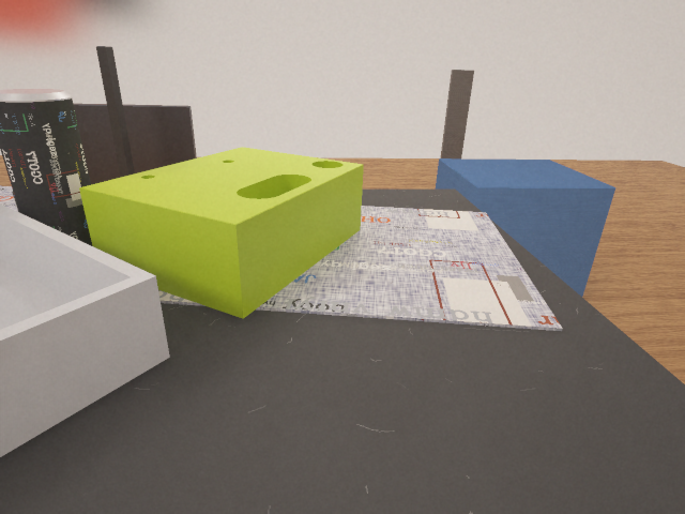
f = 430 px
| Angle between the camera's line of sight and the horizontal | 25° |
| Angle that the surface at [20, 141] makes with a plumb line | 0° |
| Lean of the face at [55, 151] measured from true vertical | 0° |
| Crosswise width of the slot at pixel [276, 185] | 4 centimeters |
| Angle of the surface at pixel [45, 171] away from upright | 0° |
